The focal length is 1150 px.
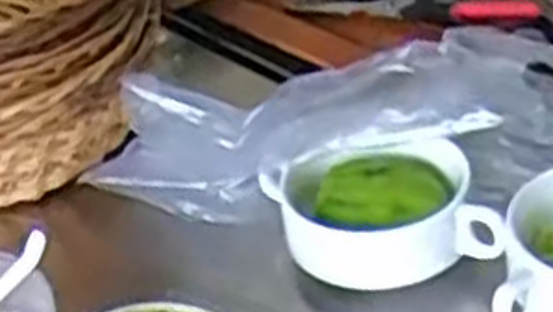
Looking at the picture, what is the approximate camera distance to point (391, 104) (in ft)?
2.005

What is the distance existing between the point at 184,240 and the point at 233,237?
0.030 metres

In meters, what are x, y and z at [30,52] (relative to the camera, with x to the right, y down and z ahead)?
(-0.140, -0.059, 0.653)

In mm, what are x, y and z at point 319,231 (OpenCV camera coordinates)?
(22, 38, 585)

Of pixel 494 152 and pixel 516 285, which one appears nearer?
pixel 516 285

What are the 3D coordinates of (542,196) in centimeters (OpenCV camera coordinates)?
(13.9, 2.1, 60.3)

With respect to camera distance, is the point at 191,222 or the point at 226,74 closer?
the point at 191,222

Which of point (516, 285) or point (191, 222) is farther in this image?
point (191, 222)

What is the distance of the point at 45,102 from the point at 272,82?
0.604 feet

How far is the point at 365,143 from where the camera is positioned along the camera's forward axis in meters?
0.604

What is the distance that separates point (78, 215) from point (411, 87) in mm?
237

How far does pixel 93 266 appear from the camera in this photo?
735 millimetres

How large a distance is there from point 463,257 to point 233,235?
13.9cm

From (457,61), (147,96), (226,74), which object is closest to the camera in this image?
(457,61)

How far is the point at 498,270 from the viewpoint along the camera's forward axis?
23.42 inches

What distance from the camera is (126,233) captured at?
0.726 meters

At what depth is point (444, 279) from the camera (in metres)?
0.604

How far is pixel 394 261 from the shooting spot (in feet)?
1.931

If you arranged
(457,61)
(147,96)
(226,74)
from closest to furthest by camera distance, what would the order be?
(457,61)
(147,96)
(226,74)

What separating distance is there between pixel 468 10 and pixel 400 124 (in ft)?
0.798

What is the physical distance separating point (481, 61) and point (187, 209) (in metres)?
0.186

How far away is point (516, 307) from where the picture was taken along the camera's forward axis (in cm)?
55.7

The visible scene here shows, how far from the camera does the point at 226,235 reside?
2.185ft
